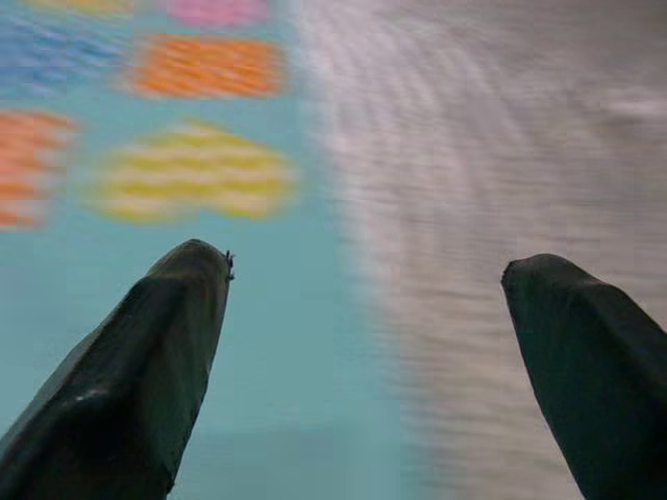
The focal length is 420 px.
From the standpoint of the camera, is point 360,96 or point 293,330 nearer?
point 293,330

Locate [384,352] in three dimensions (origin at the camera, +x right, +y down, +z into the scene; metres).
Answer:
(0.024, 0.051, 0.205)

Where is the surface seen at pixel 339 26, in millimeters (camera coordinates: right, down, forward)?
(7, -265, 513)

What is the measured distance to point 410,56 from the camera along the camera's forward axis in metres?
0.47

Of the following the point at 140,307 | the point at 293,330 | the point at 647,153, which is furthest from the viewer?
the point at 647,153

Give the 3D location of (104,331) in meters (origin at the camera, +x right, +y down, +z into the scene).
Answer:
(-0.035, 0.013, 0.065)

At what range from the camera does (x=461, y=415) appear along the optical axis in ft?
0.62

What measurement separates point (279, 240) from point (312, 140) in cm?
11.4

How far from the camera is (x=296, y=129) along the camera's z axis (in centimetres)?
33.6

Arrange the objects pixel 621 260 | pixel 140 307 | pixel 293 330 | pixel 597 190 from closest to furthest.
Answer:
pixel 140 307, pixel 293 330, pixel 621 260, pixel 597 190

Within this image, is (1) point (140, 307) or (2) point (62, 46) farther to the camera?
(2) point (62, 46)

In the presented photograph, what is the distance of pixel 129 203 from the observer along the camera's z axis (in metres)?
0.25

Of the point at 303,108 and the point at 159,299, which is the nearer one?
the point at 159,299

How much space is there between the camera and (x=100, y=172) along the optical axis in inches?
10.69

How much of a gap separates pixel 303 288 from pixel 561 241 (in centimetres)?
17.9

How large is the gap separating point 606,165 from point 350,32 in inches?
12.38

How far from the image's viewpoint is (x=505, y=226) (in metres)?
0.29

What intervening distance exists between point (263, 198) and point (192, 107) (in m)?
0.13

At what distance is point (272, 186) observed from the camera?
11.04 inches

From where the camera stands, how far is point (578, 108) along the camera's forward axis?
432 mm

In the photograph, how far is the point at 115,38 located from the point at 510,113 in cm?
39.0

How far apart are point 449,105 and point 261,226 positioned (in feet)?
0.80

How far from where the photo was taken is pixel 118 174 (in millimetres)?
272
